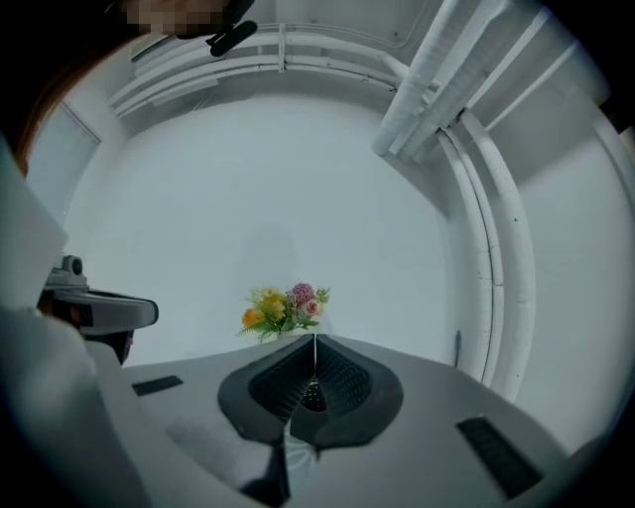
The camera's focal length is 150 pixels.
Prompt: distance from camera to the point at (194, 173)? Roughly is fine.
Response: 69cm

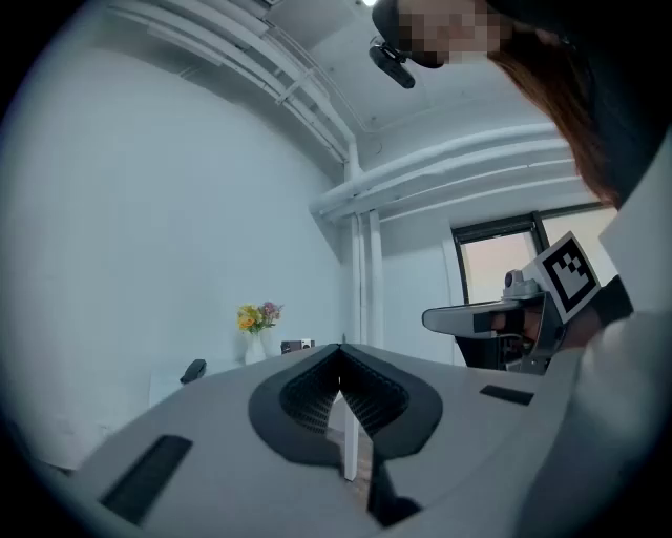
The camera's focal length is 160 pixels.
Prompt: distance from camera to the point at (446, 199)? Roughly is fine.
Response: 122cm

